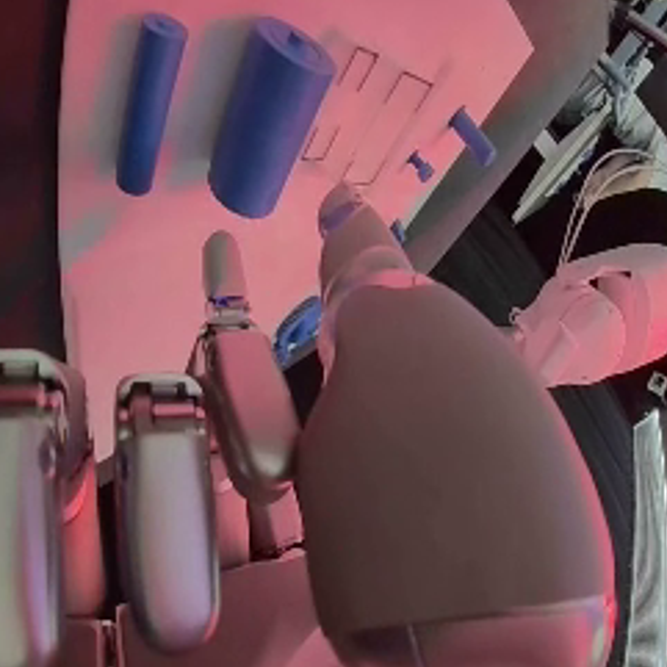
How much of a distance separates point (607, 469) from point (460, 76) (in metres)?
2.376

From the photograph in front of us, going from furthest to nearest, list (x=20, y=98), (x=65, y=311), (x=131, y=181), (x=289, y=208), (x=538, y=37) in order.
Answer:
(x=538, y=37), (x=289, y=208), (x=65, y=311), (x=131, y=181), (x=20, y=98)

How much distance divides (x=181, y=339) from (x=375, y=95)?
181 mm

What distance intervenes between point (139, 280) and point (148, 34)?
0.378ft

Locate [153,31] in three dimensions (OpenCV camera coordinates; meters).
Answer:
(-0.049, -0.068, 0.084)

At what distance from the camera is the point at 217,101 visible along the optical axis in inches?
5.32

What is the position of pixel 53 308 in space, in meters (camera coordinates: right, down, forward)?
(-0.130, -0.010, 0.144)

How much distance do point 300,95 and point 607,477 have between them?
249.0 centimetres

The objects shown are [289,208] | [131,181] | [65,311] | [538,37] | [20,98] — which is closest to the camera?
[20,98]

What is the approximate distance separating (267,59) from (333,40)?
0.181 feet

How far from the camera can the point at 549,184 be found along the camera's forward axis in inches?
56.16

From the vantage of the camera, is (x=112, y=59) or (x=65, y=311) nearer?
(x=112, y=59)

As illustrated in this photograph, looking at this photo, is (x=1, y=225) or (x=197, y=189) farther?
(x=197, y=189)

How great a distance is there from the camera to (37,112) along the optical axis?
8.6cm

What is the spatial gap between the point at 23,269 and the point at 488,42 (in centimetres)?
31.8

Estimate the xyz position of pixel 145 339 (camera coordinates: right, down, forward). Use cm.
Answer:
(-11.9, 0.3, 21.8)

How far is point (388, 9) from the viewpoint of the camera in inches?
6.25

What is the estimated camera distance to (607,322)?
0.319 m

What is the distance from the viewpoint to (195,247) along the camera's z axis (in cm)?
19.3

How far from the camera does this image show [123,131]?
4.08 inches

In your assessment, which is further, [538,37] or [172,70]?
[538,37]

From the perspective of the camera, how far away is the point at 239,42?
0.121 meters

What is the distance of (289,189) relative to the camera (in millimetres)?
217
